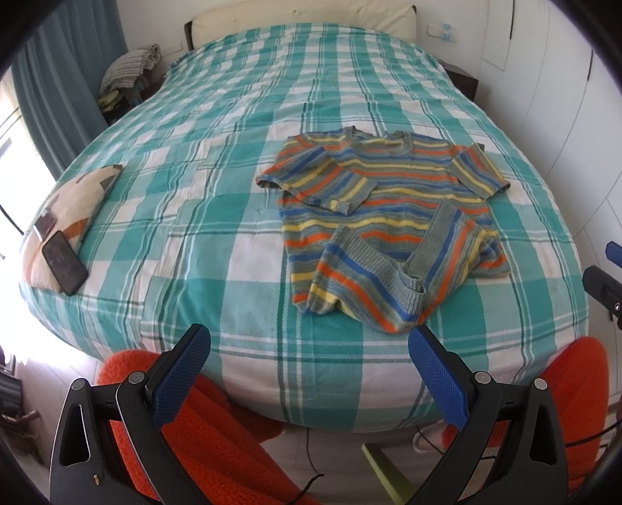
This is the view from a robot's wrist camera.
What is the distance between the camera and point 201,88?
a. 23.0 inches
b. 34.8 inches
b
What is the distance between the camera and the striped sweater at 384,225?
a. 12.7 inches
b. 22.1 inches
a
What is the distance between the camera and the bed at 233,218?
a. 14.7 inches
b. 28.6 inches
a
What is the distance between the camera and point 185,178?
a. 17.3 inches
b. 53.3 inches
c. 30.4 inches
a
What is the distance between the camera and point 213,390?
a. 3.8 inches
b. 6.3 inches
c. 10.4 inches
c
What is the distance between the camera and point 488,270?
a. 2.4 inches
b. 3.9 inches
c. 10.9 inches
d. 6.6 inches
c
